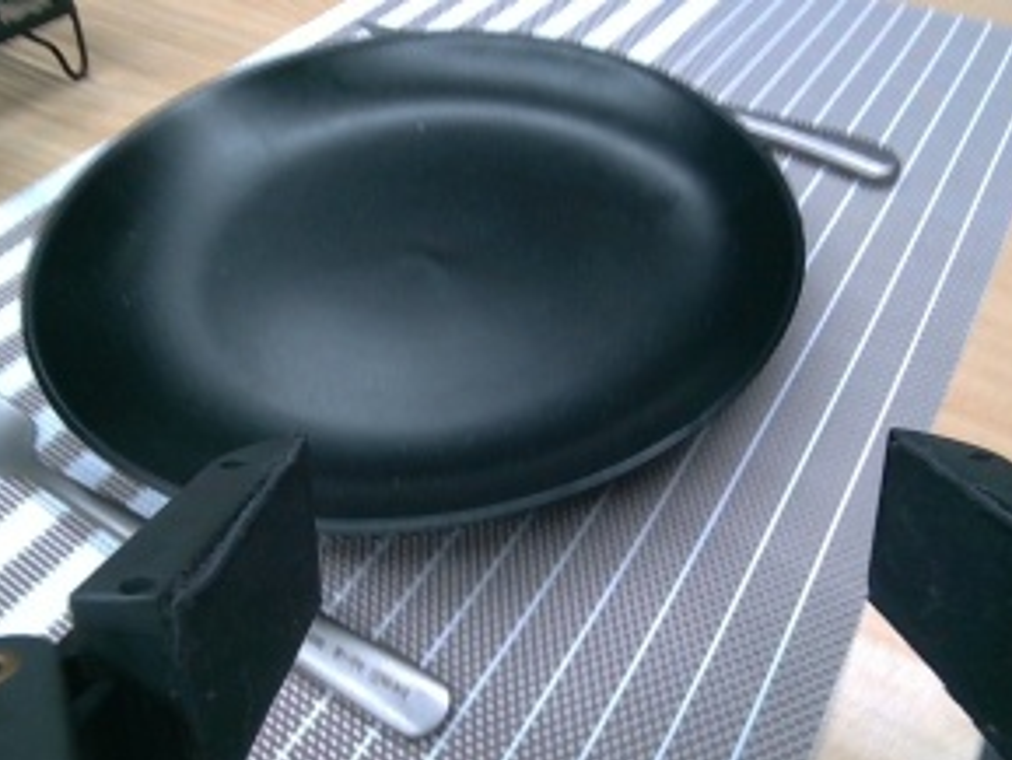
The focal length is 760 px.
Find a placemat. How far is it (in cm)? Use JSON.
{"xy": [632, 621], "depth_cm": 16.5}
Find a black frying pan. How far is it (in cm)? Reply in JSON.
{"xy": [432, 253], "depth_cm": 23.4}
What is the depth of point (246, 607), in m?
0.076
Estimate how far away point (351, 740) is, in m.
0.150
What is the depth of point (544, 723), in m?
0.152
